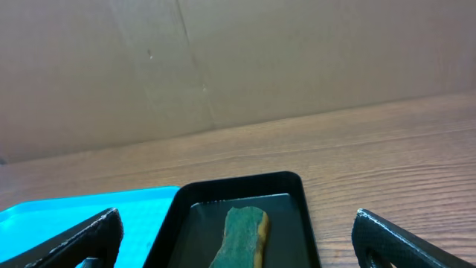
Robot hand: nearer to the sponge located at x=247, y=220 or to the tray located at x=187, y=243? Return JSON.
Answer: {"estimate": "sponge"}
